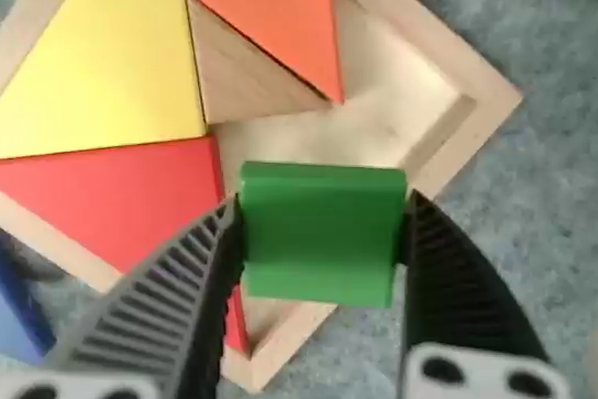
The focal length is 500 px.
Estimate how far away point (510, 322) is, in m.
0.08
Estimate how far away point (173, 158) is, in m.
0.13
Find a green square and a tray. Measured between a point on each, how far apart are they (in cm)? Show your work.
Green square: pixel (321, 247), depth ≈ 11.3 cm
Tray: pixel (491, 95), depth ≈ 13.3 cm
Offset across the image ≈ 5.9 cm
Depth offset = 13.3 − 11.3 = 2.0 cm
Distance = √(offset across the image² + depth offset²) = √(5.9² + 2.0²) = 6.2 cm
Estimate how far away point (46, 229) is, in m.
0.14
